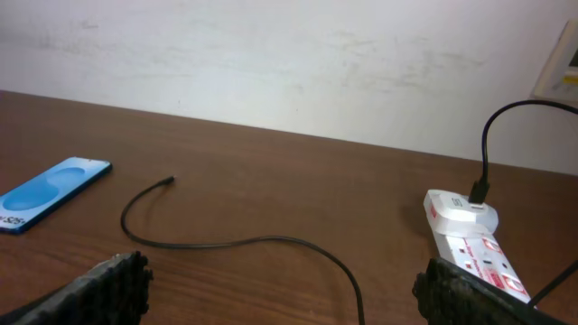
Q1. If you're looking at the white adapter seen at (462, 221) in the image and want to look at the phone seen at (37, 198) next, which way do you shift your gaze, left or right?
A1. Left

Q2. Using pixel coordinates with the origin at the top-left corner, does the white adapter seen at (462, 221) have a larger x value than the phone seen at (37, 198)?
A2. Yes

